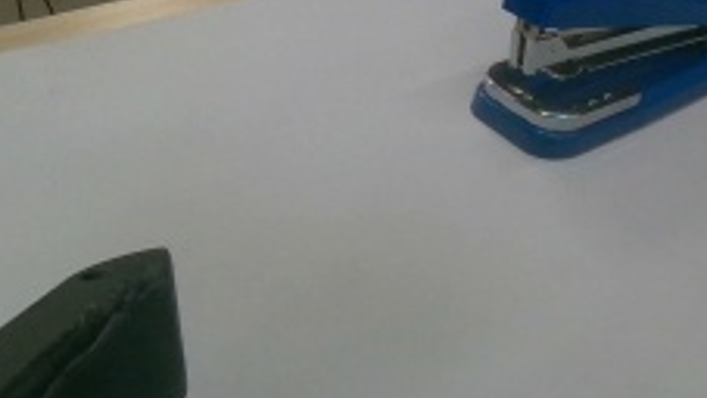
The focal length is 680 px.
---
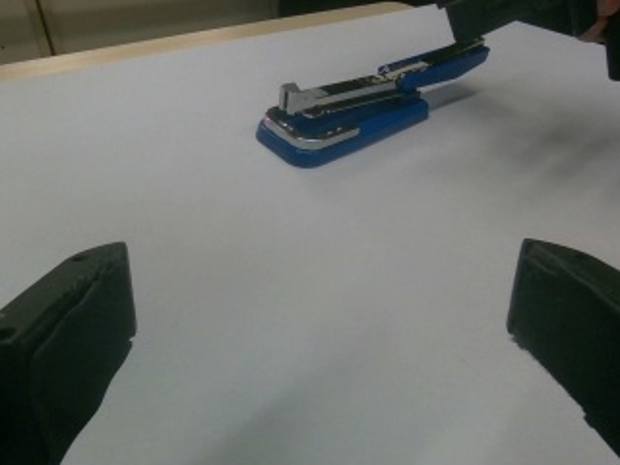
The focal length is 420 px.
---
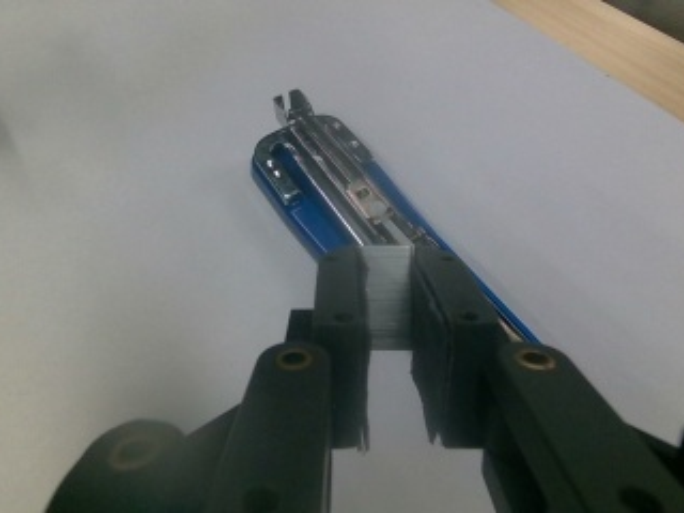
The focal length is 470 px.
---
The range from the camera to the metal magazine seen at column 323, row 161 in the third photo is 22 centimeters.
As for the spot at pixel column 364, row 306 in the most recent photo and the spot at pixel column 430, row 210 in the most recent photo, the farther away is the spot at pixel column 430, row 210 in the most recent photo.
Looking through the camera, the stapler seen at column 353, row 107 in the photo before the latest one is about 28 centimeters away.
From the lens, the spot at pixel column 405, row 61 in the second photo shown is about 33 centimeters away.
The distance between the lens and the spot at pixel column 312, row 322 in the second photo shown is 18 centimeters.
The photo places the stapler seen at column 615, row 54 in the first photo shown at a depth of 27 centimeters.
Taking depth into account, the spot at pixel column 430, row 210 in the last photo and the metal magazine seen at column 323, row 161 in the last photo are 6 centimeters apart.
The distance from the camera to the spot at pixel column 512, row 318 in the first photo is 19 centimeters.
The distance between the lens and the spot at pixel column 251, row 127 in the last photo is 28 centimeters.
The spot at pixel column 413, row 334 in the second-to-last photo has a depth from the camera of 18 centimeters.
